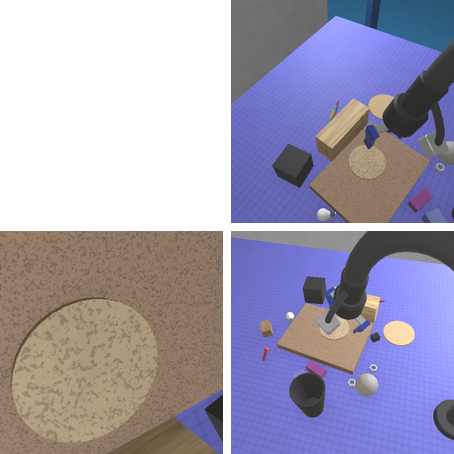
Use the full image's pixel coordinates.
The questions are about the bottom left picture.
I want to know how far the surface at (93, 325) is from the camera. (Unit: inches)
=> Roughly 6.3 in from the viewpoint.
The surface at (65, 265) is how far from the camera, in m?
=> It's 0.145 m away.
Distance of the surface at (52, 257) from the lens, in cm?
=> Close to 14.0 cm.
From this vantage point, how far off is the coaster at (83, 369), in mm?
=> The depth is 167 mm.
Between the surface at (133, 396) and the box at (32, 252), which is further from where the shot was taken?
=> I'd go with the surface at (133, 396).
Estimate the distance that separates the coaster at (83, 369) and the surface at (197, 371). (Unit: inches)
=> About 3.4 in, straight-line.
